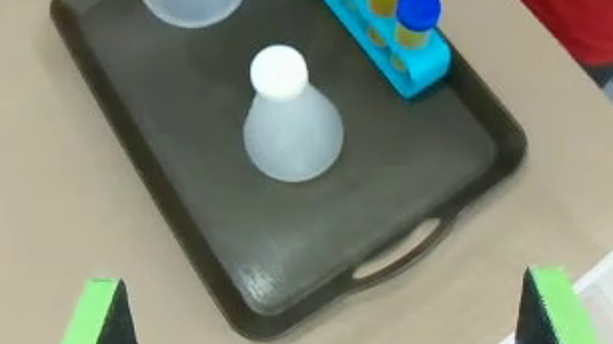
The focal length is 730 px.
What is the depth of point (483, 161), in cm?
60.7
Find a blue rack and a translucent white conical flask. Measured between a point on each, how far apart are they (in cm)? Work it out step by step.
Blue rack: pixel (415, 71), depth ≈ 58.9 cm
Translucent white conical flask: pixel (295, 135), depth ≈ 55.2 cm
Difference across the image ≈ 10.8 cm
Depth difference = 58.9 - 55.2 = 3.7 cm
Distance = sqrt(difference across the image^2 + depth difference^2) = sqrt(10.8^2 + 3.7^2) = 11.4 cm
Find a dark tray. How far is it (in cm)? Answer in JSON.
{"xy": [277, 251], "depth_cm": 58.5}
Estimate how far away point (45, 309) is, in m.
0.579
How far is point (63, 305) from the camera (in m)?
0.580
